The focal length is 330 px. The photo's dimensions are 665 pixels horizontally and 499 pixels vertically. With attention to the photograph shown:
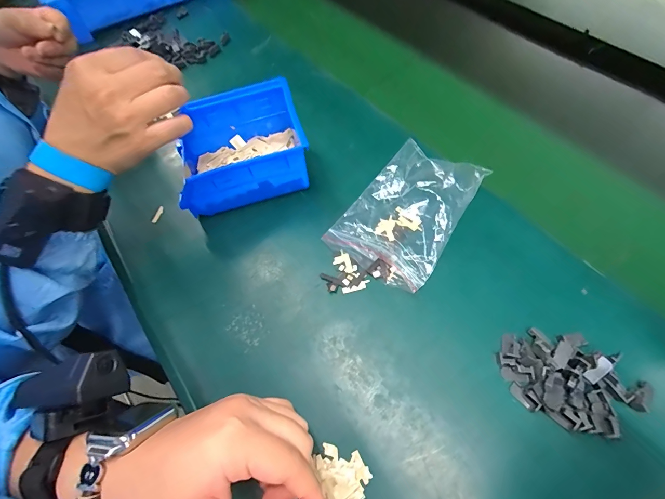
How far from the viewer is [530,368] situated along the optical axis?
0.261m

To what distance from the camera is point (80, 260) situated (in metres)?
0.296

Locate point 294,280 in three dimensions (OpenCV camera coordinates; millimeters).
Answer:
(-38, 31, 327)

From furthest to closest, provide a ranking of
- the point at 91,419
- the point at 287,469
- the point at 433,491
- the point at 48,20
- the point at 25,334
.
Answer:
the point at 48,20 → the point at 25,334 → the point at 433,491 → the point at 91,419 → the point at 287,469

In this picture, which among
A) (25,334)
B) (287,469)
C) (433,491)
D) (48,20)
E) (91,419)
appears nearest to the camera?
(287,469)

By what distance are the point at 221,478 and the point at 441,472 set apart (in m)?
0.159

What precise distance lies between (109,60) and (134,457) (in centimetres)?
27.6

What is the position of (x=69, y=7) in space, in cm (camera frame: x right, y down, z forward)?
(-39.2, -36.1, 49.7)

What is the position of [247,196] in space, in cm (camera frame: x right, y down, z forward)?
(-9.1, -5.6, 35.7)

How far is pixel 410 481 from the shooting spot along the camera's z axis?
0.240 metres

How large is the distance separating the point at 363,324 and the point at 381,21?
1077 mm

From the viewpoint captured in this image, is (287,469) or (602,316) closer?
(287,469)

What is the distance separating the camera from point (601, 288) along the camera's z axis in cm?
29.2

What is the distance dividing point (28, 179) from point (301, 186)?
0.224 metres

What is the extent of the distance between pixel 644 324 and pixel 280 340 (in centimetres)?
30.6

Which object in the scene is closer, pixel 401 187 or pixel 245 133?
pixel 401 187

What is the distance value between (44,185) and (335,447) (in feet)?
0.930

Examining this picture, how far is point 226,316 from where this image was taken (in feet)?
1.027

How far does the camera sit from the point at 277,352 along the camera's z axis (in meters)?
0.293

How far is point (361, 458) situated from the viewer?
25.0 centimetres

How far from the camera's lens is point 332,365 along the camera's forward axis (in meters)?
0.282

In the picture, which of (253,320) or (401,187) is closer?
(253,320)

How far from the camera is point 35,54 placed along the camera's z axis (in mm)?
347
